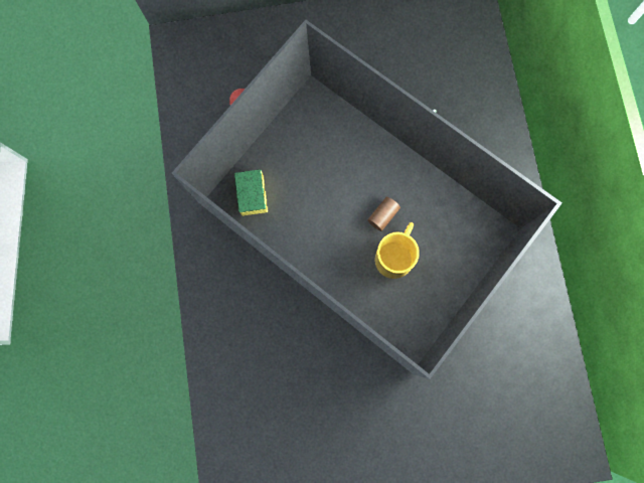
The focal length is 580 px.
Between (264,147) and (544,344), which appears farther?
(264,147)

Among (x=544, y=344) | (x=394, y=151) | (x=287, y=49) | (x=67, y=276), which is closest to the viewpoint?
(x=287, y=49)

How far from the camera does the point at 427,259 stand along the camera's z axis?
126.2 centimetres

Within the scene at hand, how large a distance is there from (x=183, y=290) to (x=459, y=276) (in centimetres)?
59.9

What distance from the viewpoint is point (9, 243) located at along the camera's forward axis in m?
1.979

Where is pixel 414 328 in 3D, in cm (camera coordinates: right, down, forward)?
(19.6, 18.5, 123.4)

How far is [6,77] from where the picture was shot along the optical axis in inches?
83.04

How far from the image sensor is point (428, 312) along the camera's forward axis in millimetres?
1240

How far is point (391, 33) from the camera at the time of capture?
1368 mm

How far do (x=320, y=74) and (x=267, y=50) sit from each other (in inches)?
6.20

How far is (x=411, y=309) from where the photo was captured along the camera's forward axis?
4.075 feet

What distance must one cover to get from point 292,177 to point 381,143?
0.712 feet

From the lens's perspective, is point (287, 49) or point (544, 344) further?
point (544, 344)

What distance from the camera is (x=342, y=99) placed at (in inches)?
52.65

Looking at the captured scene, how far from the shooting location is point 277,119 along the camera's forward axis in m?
1.332

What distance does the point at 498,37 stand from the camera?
1.359 metres

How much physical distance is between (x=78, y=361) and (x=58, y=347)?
3.32 inches

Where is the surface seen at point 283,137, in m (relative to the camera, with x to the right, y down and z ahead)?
(-0.088, -0.237, 1.324)

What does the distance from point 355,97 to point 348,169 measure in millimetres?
159

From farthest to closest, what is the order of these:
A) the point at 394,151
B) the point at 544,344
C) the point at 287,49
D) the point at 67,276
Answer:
the point at 67,276 → the point at 394,151 → the point at 544,344 → the point at 287,49

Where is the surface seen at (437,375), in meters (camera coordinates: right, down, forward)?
(0.242, 0.282, 1.217)

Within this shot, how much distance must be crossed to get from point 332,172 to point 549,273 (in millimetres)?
521

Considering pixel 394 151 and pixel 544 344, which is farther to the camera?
pixel 394 151
